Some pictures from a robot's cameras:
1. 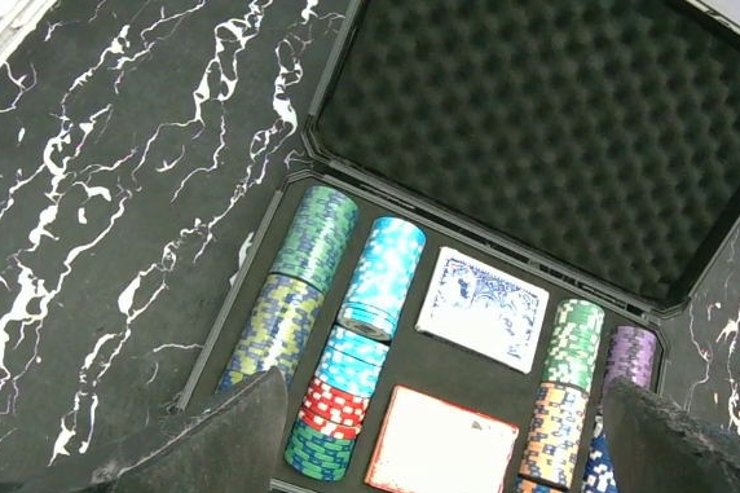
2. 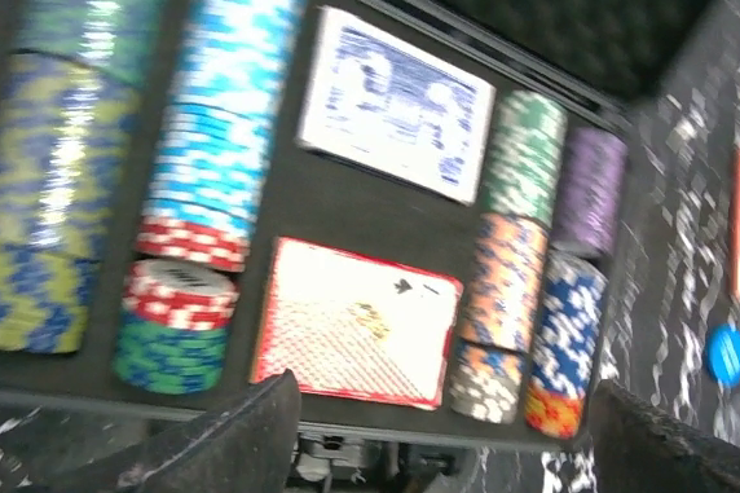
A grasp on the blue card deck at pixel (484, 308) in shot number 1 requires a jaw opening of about 89 millimetres.
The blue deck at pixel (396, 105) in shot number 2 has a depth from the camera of 265 millimetres.
